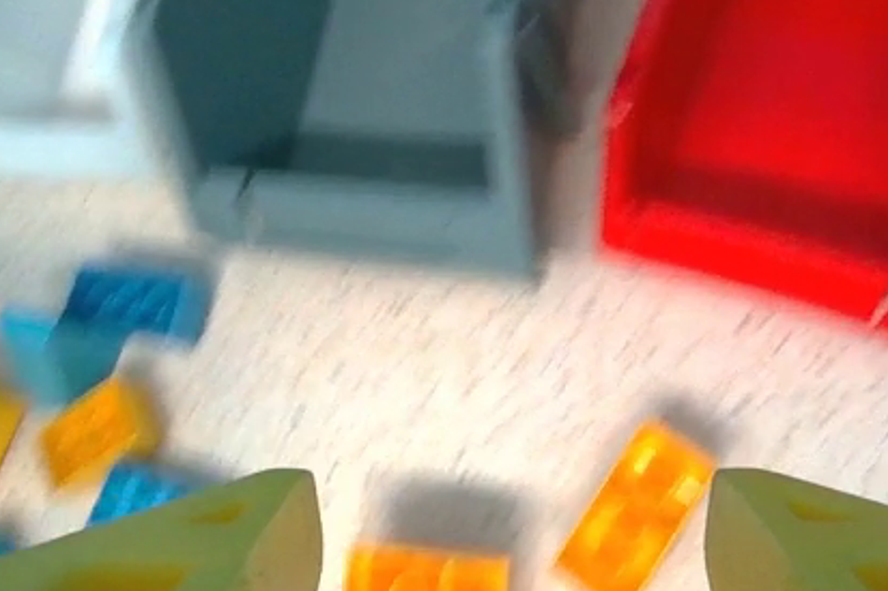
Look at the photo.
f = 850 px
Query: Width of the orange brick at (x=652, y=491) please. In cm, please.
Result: Just about 3.0 cm.
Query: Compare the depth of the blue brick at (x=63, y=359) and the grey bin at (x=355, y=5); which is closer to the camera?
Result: Going with the blue brick.
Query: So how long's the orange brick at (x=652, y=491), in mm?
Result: I'd guess 63 mm.
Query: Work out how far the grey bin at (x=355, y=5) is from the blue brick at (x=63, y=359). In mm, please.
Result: Straight line: 218 mm.
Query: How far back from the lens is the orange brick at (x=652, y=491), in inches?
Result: 12.0 in or so.
